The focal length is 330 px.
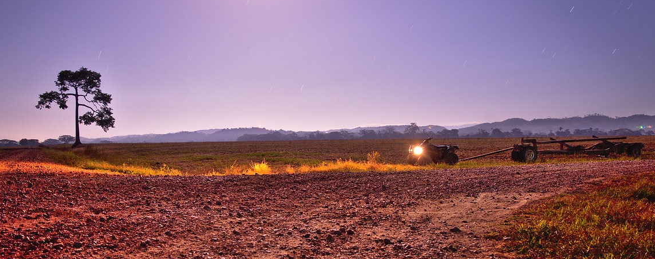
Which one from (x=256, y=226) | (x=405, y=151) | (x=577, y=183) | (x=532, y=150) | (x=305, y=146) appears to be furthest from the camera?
(x=305, y=146)

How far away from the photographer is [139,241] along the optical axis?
15.8ft

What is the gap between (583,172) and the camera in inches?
394

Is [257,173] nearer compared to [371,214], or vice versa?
[371,214]

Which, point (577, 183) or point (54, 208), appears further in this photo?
point (577, 183)

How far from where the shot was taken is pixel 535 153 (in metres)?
19.4

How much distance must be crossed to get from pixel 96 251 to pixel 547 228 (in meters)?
6.21

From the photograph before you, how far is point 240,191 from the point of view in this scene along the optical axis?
872cm

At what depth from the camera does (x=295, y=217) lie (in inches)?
256

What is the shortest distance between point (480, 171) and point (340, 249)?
857 cm

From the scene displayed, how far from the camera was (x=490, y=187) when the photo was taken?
8.60 metres

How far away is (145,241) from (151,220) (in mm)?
1180

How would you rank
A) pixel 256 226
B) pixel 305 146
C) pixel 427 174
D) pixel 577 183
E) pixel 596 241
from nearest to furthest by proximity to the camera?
pixel 596 241 → pixel 256 226 → pixel 577 183 → pixel 427 174 → pixel 305 146

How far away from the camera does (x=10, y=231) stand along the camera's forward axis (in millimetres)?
4598

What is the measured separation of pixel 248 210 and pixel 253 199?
105 centimetres

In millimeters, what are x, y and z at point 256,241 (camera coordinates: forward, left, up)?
(5029, 1083, -1704)

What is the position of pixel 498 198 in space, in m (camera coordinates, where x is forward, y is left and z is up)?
(7.38, -3.83, -1.54)

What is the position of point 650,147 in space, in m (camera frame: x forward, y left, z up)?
(36.13, -35.52, -2.01)

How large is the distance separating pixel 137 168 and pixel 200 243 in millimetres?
13014

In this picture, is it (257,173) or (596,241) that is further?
(257,173)

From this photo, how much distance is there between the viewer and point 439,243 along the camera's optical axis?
478 cm

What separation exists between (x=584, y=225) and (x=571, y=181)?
4.38 meters

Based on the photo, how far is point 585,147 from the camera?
2179cm
